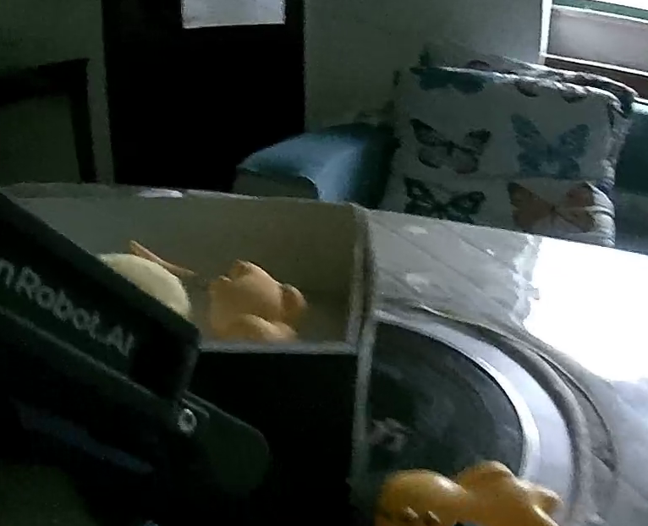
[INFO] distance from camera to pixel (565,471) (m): 0.27
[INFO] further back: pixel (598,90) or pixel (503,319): pixel (598,90)
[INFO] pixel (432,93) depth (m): 1.60
